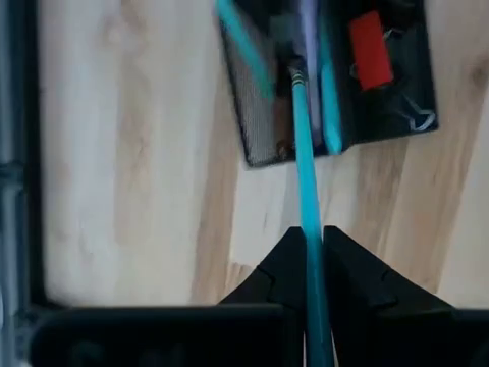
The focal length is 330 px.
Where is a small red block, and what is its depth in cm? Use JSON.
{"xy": [369, 50], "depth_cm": 22.3}
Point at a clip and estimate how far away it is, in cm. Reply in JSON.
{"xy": [419, 117], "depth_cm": 22.2}
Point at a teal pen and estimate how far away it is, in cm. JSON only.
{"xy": [306, 194], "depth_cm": 11.0}
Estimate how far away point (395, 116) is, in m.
0.226
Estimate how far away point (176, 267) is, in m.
0.318
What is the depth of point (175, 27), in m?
0.280
